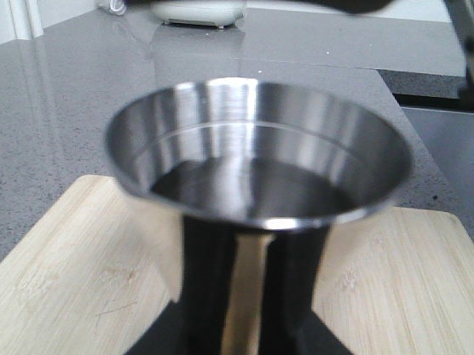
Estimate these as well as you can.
The depth of the jigger at 240,170 is 8.9 cm.
The planar move that aligns the end effector with the jigger at 240,170 is 0.1 cm to the right and 4.4 cm up.
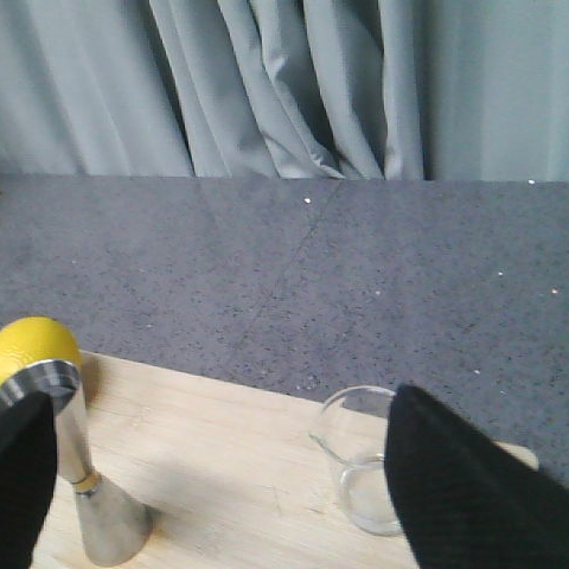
The depth of the jigger at 114,522 is 31.6 cm.
The planar move that aligns the end effector with the jigger at 114,522 is 6.0 cm to the left and 16.7 cm down.
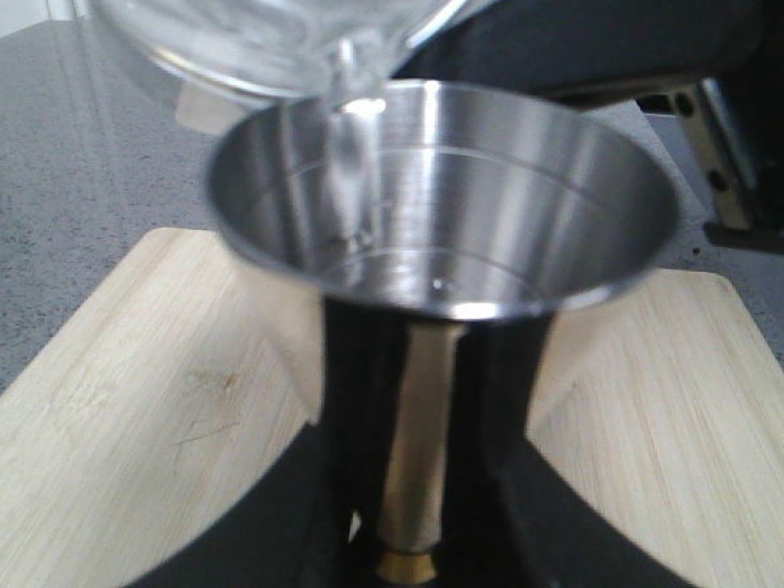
The depth of the jigger at 502,212 is 8.4 cm.
The planar move that aligns the end effector with the jigger at 502,212 is 1.2 cm to the right and 4.7 cm up.
